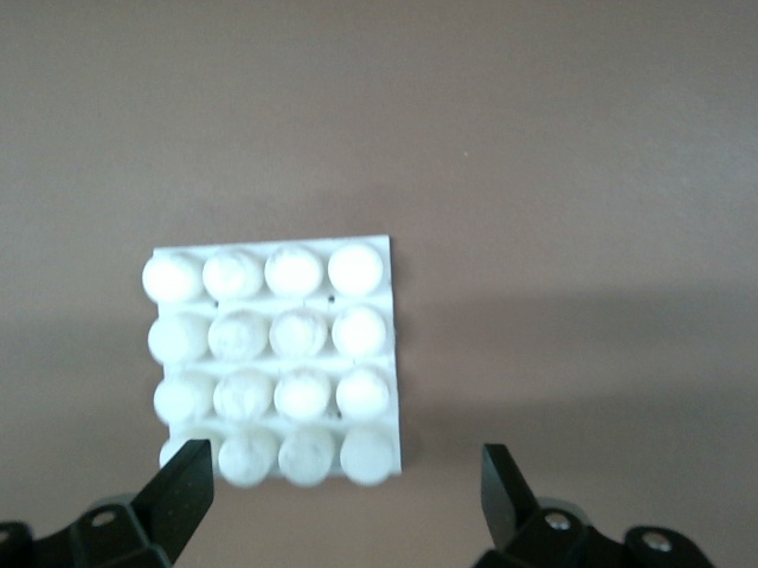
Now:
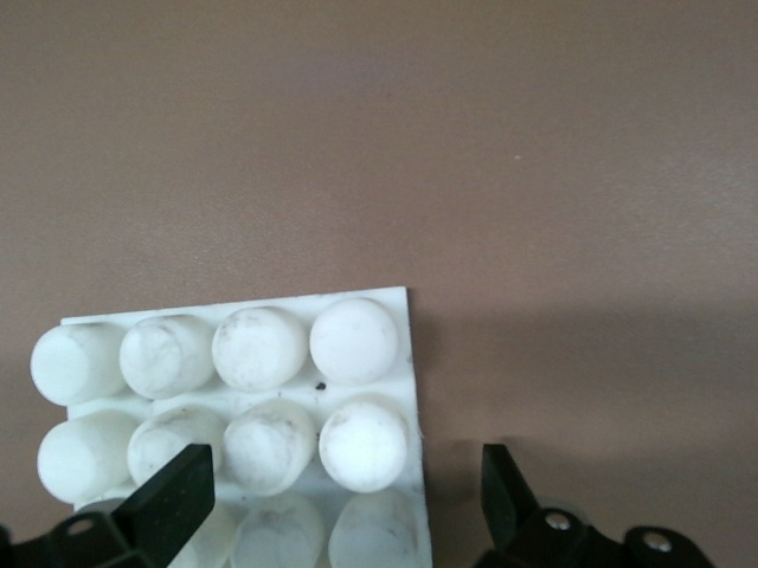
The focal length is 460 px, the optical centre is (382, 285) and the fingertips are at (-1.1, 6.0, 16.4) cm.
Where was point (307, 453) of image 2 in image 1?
[324, 339]
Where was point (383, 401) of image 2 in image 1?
[372, 307]
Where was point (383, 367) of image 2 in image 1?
[373, 287]
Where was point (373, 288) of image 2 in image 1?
[368, 235]
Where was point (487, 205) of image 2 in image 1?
[444, 185]
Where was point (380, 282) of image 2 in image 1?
[372, 231]
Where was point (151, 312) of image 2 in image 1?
[217, 247]
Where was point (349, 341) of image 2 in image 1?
[353, 269]
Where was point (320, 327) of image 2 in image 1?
[334, 260]
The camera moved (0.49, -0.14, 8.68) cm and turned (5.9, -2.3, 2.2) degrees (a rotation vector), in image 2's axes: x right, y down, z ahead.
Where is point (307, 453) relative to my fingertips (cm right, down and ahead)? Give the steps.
In image 1: (324, 339)
Lens distortion: small
With the camera's turn undone = (324, 339) rotated by (-5.9, 2.3, -2.2) degrees = (345, 389)
Disparity in y = 389 - 453 = -64 px
Pixels from centre = 389 - 285 = 104 px
Depth = (focal length × move down - pixels from centre × move ahead) / disparity = (460 × (-0.14) - 104 × 8.68) / (-64) = (-64.4 - 902.72) / (-64) = -967.12 / (-64) = 15.1 cm
Right of the camera = (x - centre x) × depth / focal length = (307 - 382) × 15.1 / 460 = -2.5 cm
Down from the camera = (y - centre y) × depth / focal length = (453 - 285) × 15.1 / 460 = 5.5 cm
From the fingertips = (right, down, depth) - fingertips = (-2.5, 5.5, 15.1) - (-1.1, 6.0, 16.4) = (-1.4, -0.5, -1.3) cm
Between the fingers? yes
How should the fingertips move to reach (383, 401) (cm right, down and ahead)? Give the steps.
In image 1: (372, 307)
Lens distortion: small
With the camera's turn undone = (372, 307) rotated by (-5.9, 2.3, -2.2) degrees = (392, 355)
Disparity in y = 355 - 401 = -46 px
Pixels from centre = 355 - 285 = 70 px
Depth = (focal length × move down - pixels from centre × move ahead) / disparity = (460 × (-0.14) - 70 × 8.68) / (-46) = (-64.4 - 607.6) / (-46) = -672 / (-46) = 14.6 cm
Right of the camera = (x - centre x) × depth / focal length = (383 - 382) × 14.6 / 460 = 0.0 cm
Down from the camera = (y - centre y) × depth / focal length = (401 - 285) × 14.6 / 460 = 3.7 cm
From the fingertips = (right, down, depth) - fingertips = (0.0, 3.7, 14.6) - (-1.1, 6.0, 16.4) = (1.1, -2.3, -1.8) cm
Between the fingers? no
